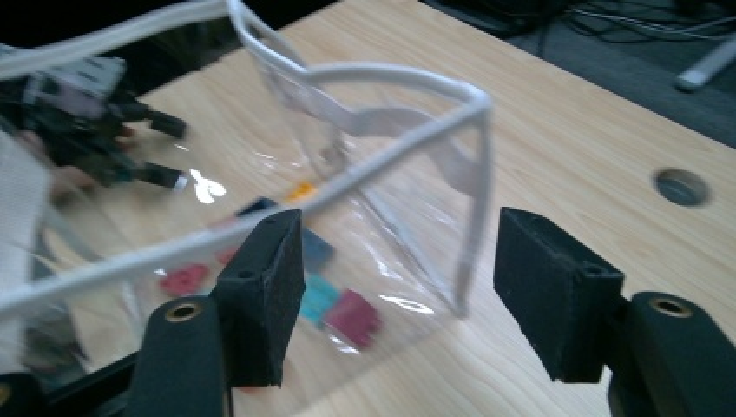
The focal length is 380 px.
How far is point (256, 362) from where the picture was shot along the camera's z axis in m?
0.072

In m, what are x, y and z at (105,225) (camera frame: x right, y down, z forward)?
(-0.274, 0.017, 0.392)

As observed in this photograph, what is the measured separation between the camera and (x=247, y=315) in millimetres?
69

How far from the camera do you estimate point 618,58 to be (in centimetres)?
150.6

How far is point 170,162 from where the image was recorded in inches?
17.29

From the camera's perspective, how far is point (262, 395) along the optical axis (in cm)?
28.6

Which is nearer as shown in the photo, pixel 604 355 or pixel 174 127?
pixel 604 355

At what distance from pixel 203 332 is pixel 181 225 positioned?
14.31 inches

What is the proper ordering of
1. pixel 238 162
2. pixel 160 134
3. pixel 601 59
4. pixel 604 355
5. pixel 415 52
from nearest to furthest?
1. pixel 604 355
2. pixel 238 162
3. pixel 160 134
4. pixel 415 52
5. pixel 601 59

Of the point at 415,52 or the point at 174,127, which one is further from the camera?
the point at 415,52

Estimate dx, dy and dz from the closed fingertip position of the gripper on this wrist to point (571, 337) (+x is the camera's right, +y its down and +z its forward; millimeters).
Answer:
(31, 18, -40)

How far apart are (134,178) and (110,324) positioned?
0.470ft

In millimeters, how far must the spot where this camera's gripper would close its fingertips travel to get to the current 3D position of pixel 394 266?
234

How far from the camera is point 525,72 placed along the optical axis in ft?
1.597

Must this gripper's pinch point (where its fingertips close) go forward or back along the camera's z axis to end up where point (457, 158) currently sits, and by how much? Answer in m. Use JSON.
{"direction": "forward", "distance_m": 0.081}

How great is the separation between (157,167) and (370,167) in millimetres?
336

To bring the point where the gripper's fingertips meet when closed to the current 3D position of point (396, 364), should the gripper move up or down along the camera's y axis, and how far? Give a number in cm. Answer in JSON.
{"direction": "down", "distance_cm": 11.4}

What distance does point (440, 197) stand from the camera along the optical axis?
0.382 metres

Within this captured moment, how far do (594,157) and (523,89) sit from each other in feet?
0.413

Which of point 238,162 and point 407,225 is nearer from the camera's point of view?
point 407,225

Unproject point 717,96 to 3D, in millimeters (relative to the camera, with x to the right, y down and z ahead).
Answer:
(1254, -401, 1343)

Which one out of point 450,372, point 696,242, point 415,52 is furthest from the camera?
point 415,52

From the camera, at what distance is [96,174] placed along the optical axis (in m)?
0.365

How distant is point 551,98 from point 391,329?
0.343m

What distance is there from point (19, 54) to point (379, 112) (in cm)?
22.6

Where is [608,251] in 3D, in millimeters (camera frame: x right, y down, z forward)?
(215, 38, 334)

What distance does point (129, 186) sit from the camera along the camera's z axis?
0.421m
